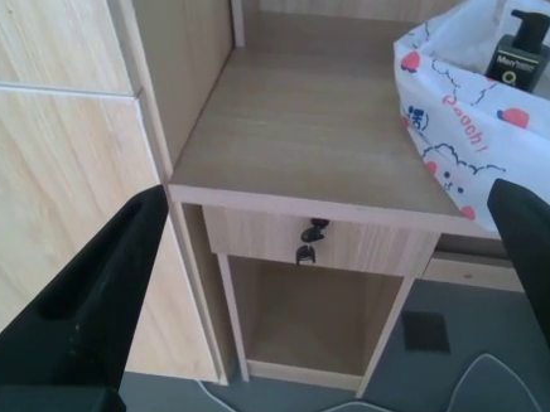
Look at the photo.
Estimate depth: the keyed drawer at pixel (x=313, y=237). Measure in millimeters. 501
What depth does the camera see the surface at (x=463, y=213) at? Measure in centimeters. 44.4
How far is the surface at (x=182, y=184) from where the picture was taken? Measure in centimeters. 47.9
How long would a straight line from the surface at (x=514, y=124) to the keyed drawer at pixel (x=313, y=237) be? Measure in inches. 9.6
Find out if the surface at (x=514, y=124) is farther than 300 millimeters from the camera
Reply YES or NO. YES.
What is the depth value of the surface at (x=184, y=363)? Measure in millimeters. 889
